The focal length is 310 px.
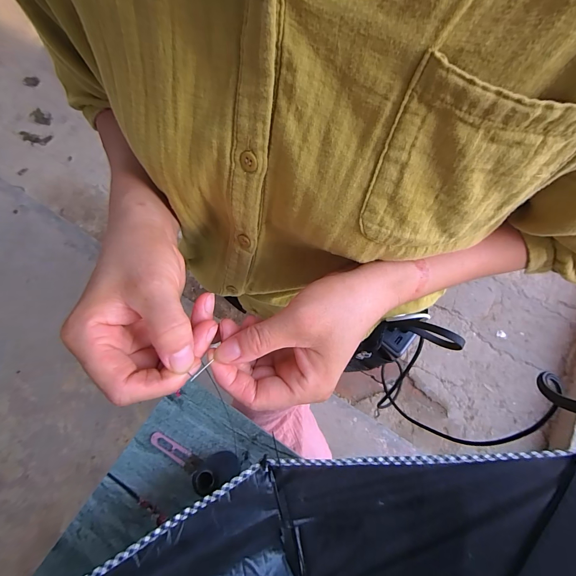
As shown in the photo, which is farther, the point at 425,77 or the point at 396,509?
the point at 396,509

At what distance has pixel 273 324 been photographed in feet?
0.608

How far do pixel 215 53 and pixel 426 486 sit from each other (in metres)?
0.426

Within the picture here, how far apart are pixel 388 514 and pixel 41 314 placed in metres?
1.319

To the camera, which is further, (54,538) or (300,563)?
(54,538)

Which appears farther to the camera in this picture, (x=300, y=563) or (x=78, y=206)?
(x=78, y=206)

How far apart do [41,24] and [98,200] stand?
4.790 feet

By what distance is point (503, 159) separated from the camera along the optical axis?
140 millimetres

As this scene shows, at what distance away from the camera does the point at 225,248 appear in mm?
269

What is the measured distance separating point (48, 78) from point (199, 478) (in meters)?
2.288

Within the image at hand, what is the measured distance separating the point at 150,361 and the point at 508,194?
216 millimetres

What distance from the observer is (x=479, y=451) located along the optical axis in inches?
39.57

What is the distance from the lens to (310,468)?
34.6cm

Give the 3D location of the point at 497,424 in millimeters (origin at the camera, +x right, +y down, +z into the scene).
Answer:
(695, 453, 1035)

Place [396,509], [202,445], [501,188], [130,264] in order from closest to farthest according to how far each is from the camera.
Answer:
1. [501,188]
2. [130,264]
3. [396,509]
4. [202,445]

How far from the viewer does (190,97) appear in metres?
0.169

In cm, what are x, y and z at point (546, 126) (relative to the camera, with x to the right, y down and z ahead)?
(10.5, -6.6, 12.7)

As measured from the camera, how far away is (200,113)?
0.567 feet

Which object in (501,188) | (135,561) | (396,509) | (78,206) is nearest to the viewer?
(501,188)

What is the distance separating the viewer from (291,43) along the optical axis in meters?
0.133

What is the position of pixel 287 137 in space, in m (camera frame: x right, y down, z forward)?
(0.000, -0.077, 0.159)

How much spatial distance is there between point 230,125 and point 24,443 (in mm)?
1334

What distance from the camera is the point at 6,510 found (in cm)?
96.4
